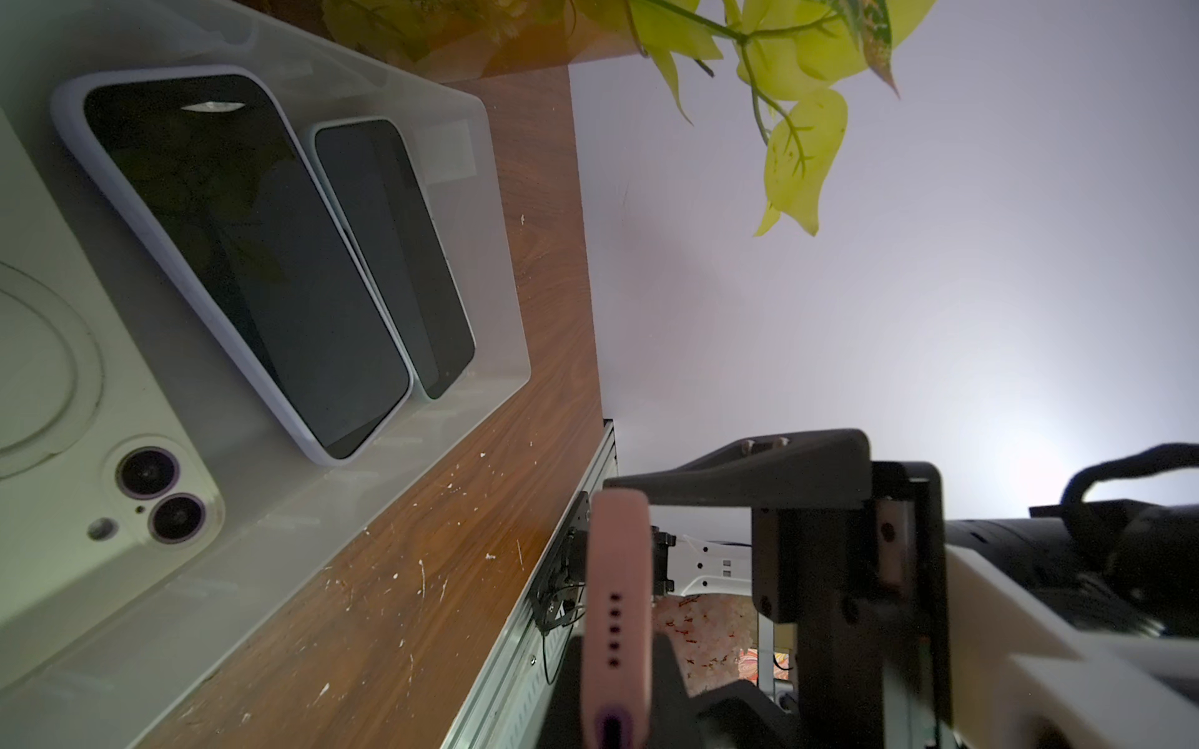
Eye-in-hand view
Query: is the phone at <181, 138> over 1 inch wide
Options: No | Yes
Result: Yes
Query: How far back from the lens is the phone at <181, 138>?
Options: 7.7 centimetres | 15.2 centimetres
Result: 15.2 centimetres
